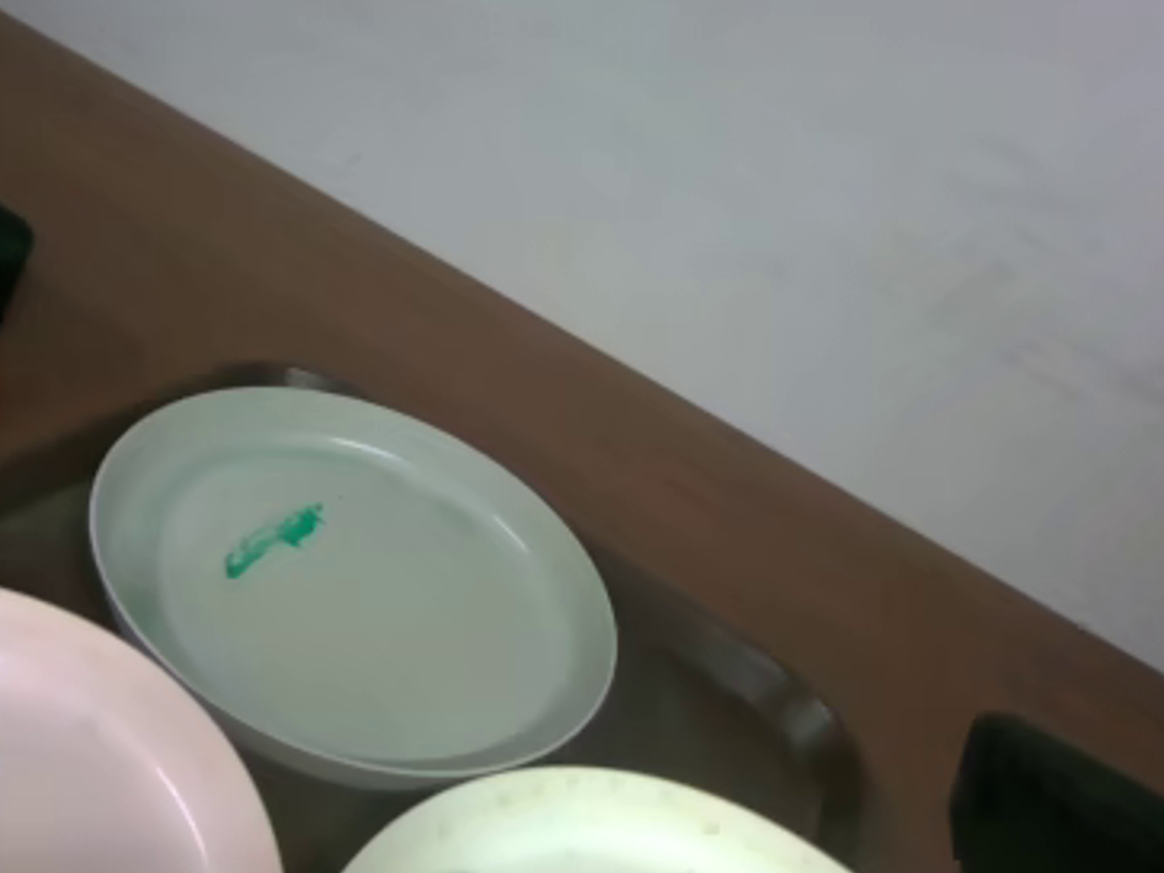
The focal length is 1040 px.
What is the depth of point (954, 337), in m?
0.59
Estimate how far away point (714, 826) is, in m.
0.31
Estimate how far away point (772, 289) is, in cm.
61.7
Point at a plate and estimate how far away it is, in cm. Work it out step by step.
Pixel: (353, 580)
Edge pixels: (102, 467), (592, 711)
Span in pixels = √((592 − 102)² + (711 − 467)²) = 547 px
True span ≈ 19.1 cm
Depth = focal length × true span / span in pixels = 1040 × 19.1 / 547 = 36.3 cm
